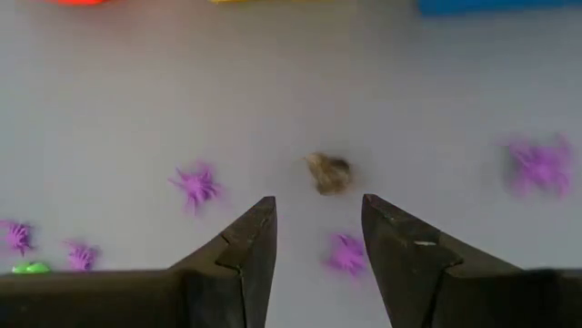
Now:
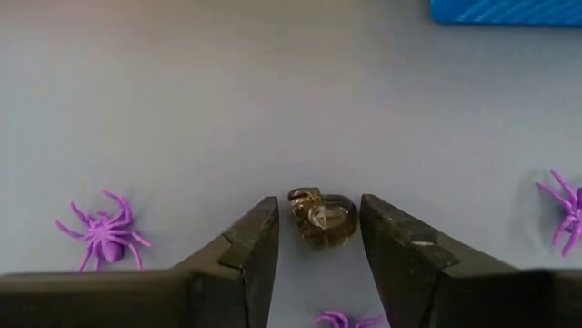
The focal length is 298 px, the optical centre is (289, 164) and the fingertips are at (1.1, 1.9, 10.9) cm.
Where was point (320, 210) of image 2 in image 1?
[325, 168]
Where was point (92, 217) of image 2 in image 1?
[188, 176]
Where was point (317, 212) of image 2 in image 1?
[323, 170]
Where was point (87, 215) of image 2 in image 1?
[185, 175]
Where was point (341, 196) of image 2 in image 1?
[342, 159]
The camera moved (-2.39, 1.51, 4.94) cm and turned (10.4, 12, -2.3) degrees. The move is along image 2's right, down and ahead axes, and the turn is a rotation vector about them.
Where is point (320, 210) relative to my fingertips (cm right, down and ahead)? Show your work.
Same point in image 1: (325, 168)
Lens distortion: small
Without the rotation = (325, 168) rotated by (-10.4, -12, 2.3) degrees = (261, 223)
Parallax in x = 261 − 320 = -59 px
Pixels from centre = 261 − 289 = -28 px
Depth = (focal length × move right − pixels from centre × move ahead) / parallax = (298 × (-2.39) − (-28) × 4.94) / (-59) = (-712.22 − (-138.32)) / (-59) = -573.9 / (-59) = 9.7 cm
Right of the camera = (x − centre x) × depth / focal length = (320 − 289) × 9.7 / 298 = 1.0 cm
Down from the camera = (y − centre y) × depth / focal length = (210 − 164) × 9.7 / 298 = 1.5 cm
Offset = (right, down, depth) − fingertips = (1.0, 1.5, 9.7) − (1.1, 1.9, 10.9) = (-0.1, -0.4, -1.2) cm
Between the fingers? yes
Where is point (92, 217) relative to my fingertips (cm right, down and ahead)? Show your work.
Same point in image 1: (188, 176)
Lens distortion: small, but the parallax is too slight for a reliable depth
Depth by eye ≈ 11.2 cm
Right of the camera = (x − centre x) × depth / focal length = (92 − 289) × 11.2 / 298 = -7.4 cm
Down from the camera = (y − centre y) × depth / focal length = (217 − 164) × 11.2 / 298 = 2.0 cm
Offset = (right, down, depth) − fingertips = (-7.4, 2.0, 11.2) − (1.1, 1.9, 10.9) = (-8.5, 0.1, 0.3) cm
Between the fingers? no
